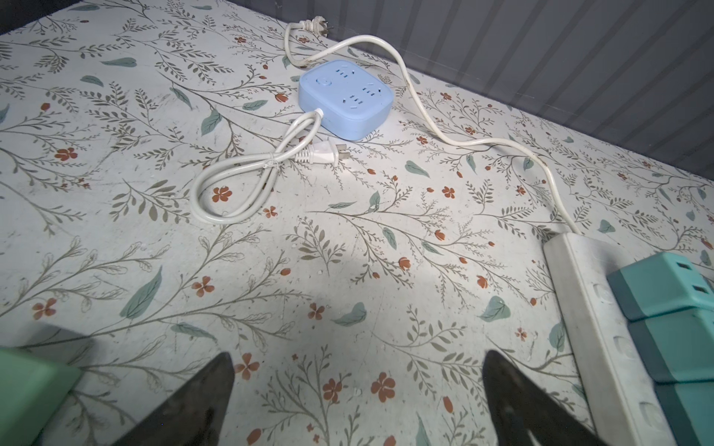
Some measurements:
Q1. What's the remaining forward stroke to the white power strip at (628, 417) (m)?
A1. Approx. 0.038 metres

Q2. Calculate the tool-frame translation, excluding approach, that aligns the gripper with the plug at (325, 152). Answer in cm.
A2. Left: 2.9 centimetres; up: 3.3 centimetres

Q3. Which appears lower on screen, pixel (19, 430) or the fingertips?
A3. Pixel (19, 430)

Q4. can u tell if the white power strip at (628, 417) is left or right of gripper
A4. Right

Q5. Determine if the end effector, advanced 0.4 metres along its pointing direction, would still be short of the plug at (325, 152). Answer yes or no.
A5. No

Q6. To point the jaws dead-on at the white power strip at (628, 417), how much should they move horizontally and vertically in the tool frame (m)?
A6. Right: 0.194 metres; down: 0.108 metres

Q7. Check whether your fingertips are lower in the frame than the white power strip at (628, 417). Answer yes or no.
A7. No

